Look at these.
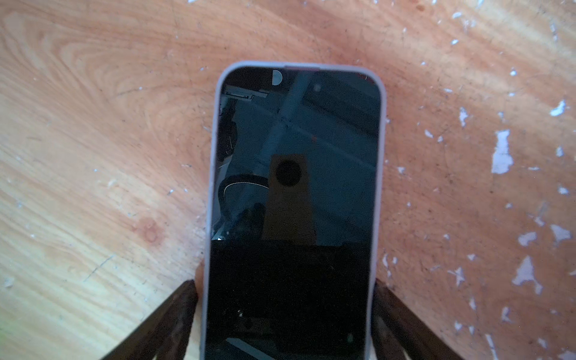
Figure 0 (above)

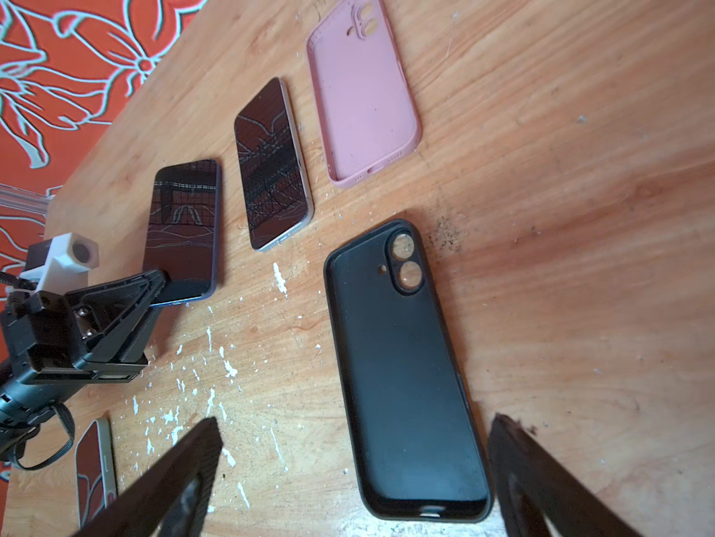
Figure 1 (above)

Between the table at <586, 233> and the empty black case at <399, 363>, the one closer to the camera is the table.
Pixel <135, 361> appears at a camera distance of 29.3 cm.
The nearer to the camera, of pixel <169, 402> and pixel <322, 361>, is pixel <322, 361>.
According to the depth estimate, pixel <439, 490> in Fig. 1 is 16.0 cm from the camera.
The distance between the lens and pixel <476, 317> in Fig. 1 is 16.3 cm.
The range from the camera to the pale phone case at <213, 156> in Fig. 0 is 9.0 cm.
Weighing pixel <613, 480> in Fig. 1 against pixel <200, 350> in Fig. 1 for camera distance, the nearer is pixel <613, 480> in Fig. 1.
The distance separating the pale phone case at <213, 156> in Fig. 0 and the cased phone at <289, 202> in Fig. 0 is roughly 3.9 cm.
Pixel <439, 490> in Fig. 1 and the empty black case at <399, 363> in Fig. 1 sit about 6.2 cm from each other.
